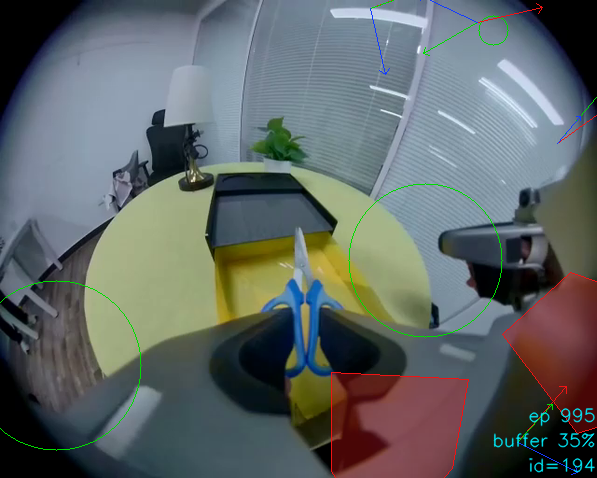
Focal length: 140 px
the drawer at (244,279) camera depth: 20.5cm
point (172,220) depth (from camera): 27.8cm
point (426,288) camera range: 25.7cm
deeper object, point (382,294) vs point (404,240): point (404,240)
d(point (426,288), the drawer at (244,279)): 39.3cm
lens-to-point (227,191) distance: 26.9cm
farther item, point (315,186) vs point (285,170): point (315,186)
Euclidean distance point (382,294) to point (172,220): 50.1cm
